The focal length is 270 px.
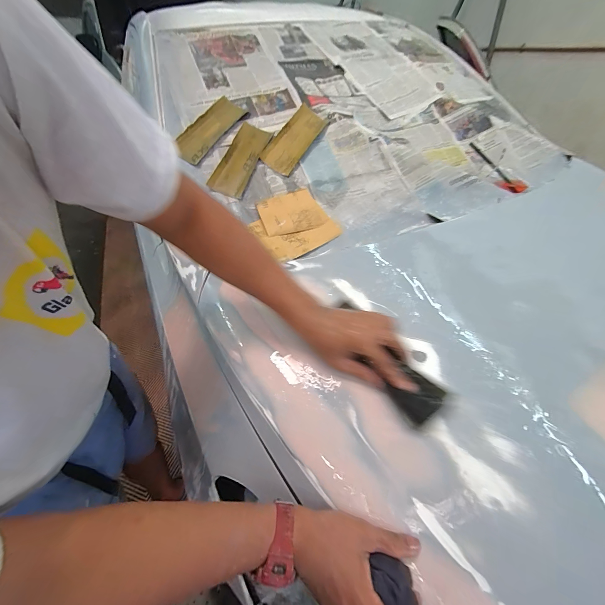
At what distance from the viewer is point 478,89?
42.47 inches

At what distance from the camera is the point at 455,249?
1.922ft

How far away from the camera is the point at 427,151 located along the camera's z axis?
2.682ft

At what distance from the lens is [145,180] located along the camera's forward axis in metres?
0.252

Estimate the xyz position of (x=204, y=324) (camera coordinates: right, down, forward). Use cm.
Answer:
(-17.6, 4.0, 49.2)

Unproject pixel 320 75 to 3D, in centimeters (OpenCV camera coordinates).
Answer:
(5.6, -71.7, 86.3)

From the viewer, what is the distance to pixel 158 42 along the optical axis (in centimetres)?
88.4

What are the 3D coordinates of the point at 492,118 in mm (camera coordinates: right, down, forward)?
(626, -604, 898)

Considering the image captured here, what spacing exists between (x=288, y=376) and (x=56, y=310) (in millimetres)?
296

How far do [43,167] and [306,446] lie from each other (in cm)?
39.9

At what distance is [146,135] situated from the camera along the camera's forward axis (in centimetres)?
25.6

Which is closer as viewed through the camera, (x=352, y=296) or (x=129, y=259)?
(x=352, y=296)

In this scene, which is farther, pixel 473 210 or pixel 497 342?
pixel 473 210

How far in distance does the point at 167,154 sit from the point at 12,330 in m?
0.204

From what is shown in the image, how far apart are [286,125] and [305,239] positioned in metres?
0.351

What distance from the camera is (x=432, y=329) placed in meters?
0.471

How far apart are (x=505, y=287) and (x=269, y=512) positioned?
0.548m

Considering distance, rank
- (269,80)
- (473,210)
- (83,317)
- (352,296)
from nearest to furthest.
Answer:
(83,317)
(352,296)
(473,210)
(269,80)

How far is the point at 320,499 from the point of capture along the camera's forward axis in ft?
1.179

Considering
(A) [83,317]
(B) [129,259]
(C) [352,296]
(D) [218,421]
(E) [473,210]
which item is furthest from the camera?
(B) [129,259]

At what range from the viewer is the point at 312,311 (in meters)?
0.405

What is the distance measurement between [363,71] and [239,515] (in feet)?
3.973
